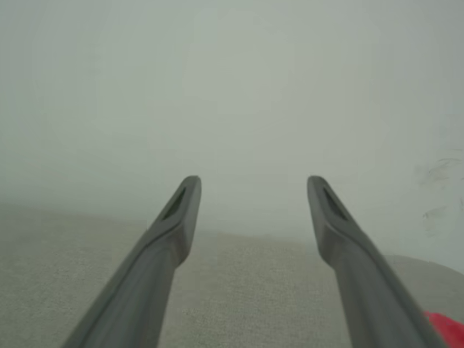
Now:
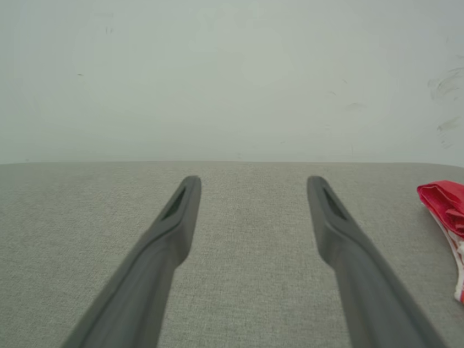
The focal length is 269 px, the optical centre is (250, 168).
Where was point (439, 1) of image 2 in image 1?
[433, 92]
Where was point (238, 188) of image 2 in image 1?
[201, 277]
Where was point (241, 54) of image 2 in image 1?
[229, 115]
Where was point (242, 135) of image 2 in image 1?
[220, 196]
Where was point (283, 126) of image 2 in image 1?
[264, 192]
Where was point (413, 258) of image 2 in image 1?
out of view
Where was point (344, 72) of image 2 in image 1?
[333, 147]
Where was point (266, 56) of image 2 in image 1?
[254, 120]
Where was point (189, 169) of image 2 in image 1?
hidden
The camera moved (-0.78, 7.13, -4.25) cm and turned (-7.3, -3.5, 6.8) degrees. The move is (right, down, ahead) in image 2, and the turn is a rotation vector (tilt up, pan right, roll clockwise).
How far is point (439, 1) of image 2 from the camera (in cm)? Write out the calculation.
In image 1: (433, 92)
Lens distortion: too large to triangulate
Depth by eye ≈ 49.7 cm
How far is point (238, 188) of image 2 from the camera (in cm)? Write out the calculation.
In image 1: (201, 277)
Lens distortion: small
Corrected for the turn = (201, 277) rotated by (7.3, 3.5, -6.8) degrees = (230, 242)
Disparity in y = 242 − 188 = 54 px
Pixels from centre = 242 − 168 = 74 px
Depth = (focal length × move down − pixels from centre × move ahead) ÷ disparity = (269 × 7.13 − 74 × (-4.25)) ÷ 54 = (1917.97 − (-314.5)) ÷ 54 = 2232.47 ÷ 54 = 41.3 cm
